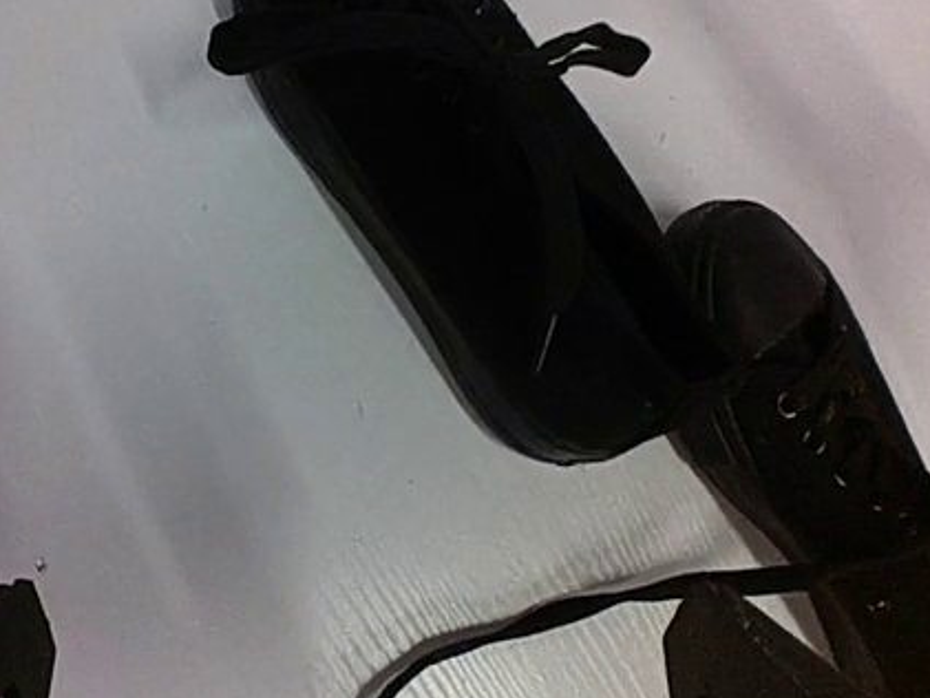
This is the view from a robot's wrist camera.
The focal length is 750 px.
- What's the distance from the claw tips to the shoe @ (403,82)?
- About 0.171m.
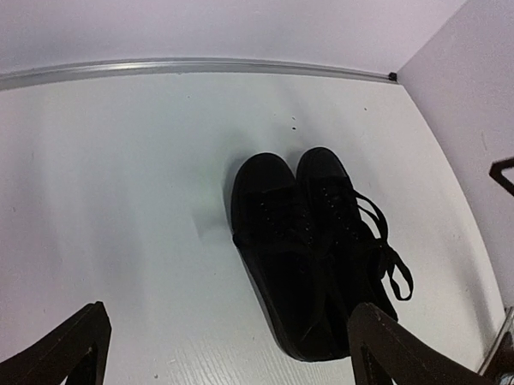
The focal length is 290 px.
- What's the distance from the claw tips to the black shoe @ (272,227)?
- About 0.211m.
